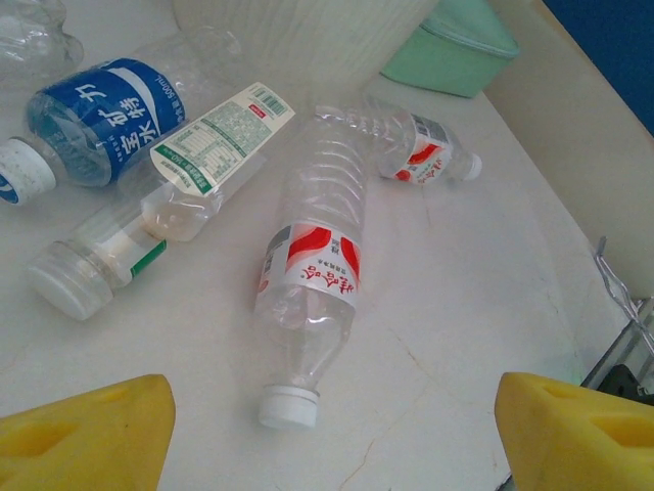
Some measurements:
If the blue-labelled bottle seen at (92, 120) slid straight away from the gripper, which way would it move across this image, right or left?
Answer:
left
To close the horizontal gap between the blue-labelled bottle seen at (92, 120) and the gripper by moving only the blue-labelled bottle seen at (92, 120), should it be shifted left or right?
Answer:
right
